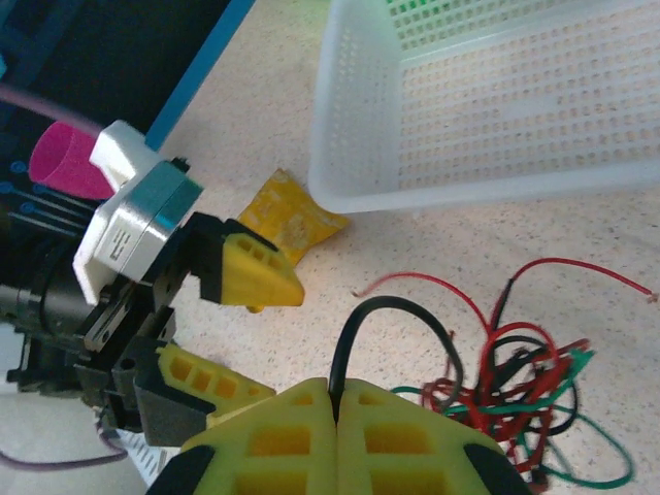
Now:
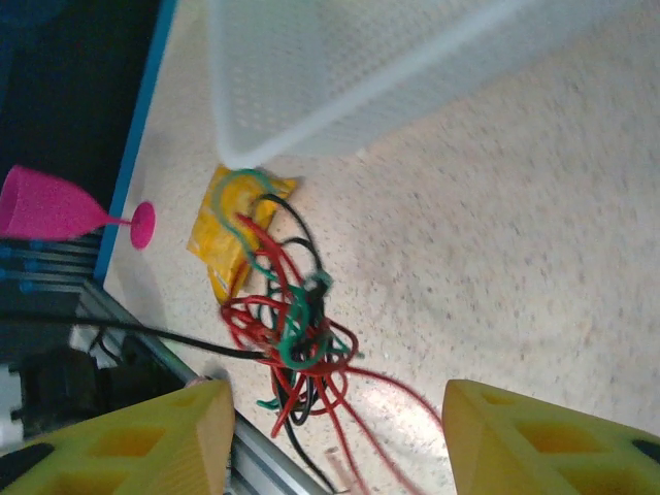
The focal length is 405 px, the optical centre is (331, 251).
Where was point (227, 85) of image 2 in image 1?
[328, 128]
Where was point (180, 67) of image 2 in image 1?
[242, 68]
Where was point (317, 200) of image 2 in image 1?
[363, 242]
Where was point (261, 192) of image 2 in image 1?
[314, 219]
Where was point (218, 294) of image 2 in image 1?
hidden
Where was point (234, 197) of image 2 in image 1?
[286, 216]
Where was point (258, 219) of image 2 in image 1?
[305, 242]
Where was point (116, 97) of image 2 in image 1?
[162, 69]
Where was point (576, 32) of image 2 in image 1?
[622, 189]
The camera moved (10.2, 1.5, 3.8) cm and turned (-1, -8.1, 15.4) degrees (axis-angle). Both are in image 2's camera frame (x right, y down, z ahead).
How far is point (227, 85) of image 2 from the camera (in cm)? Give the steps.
Match in image 1: (328, 128)
Lens distortion: small
Without the rotation = (328, 128) rotated by (1, 8.1, -15.4) degrees = (351, 117)
Shift in x = 351 - 227 = 124 px
Pixels from centre = 351 - 331 = 20 px
Depth = (focal length · move right - pixels from centre · move ahead) / shift = (405 · 10.2 - 20 · 3.8) / 124 = (4131 - 76) / 124 = 4055 / 124 = 32.7 cm
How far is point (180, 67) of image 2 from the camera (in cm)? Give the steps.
Match in image 1: (242, 68)
Lens distortion: small
Without the rotation = (242, 68) rotated by (1, 8.1, -15.4) degrees = (255, 87)
Shift in x = 255 - 180 = 75 px
Pixels from centre = 255 - 331 = -76 px
Depth = (focal length · move right - pixels from centre · move ahead) / shift = (405 · 10.2 - (-76) · 3.8) / 75 = (4131 - (-288.8)) / 75 = 4419.8 / 75 = 58.9 cm
